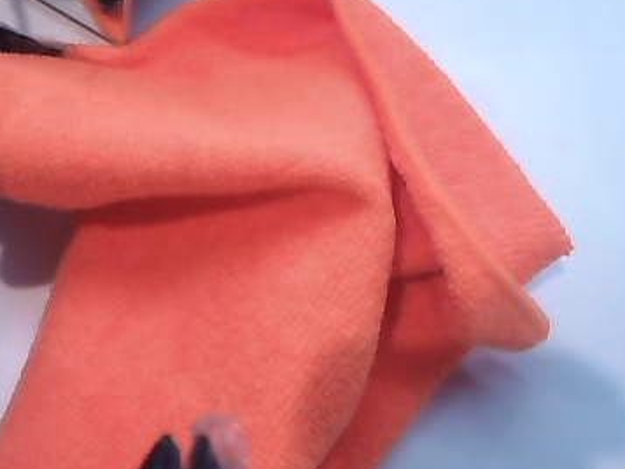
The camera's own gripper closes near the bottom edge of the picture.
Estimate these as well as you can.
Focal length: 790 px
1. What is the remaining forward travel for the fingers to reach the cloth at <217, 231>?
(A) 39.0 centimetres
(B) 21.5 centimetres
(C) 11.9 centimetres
C
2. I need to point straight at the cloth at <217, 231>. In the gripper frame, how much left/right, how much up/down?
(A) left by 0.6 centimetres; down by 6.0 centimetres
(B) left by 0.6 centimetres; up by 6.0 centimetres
A
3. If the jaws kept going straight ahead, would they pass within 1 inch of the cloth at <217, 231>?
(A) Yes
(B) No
B
